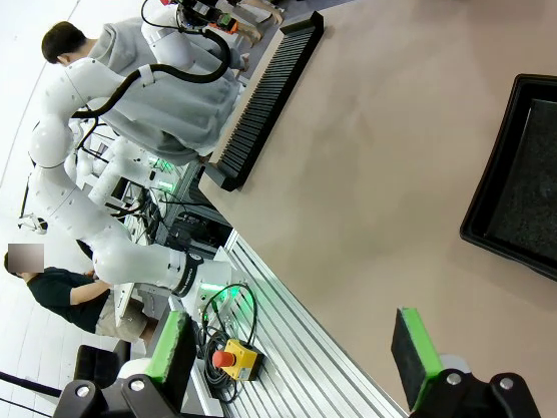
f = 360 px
Seen from the camera, the tray @ column 541, row 197 lies at a depth of 10.6 in.
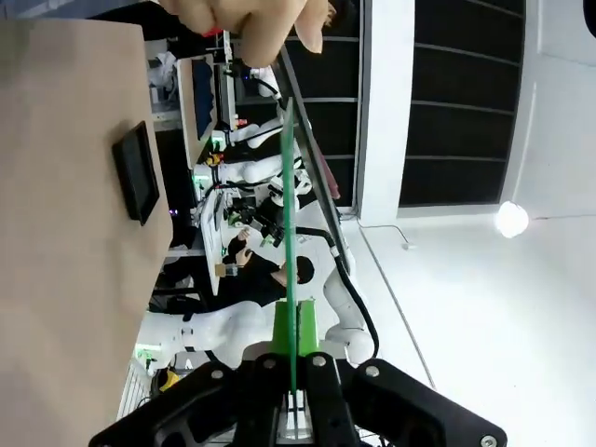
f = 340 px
Seen from the camera, the surface at column 412, row 238 lies at a depth of 195.0 in.
